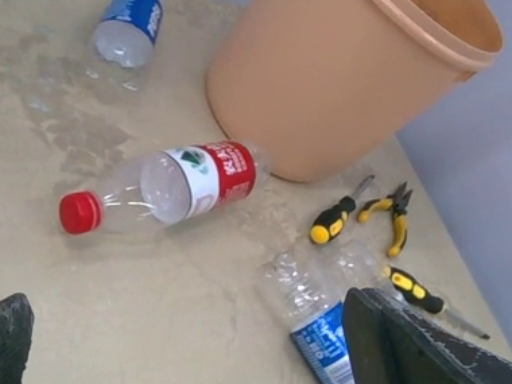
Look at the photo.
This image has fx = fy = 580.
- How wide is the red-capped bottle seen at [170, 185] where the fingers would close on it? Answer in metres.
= 0.062
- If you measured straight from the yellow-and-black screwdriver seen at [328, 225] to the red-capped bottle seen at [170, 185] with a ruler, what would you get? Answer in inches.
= 8.3
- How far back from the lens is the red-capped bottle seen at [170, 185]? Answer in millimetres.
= 500
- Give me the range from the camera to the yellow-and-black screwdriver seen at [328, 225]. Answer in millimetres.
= 633
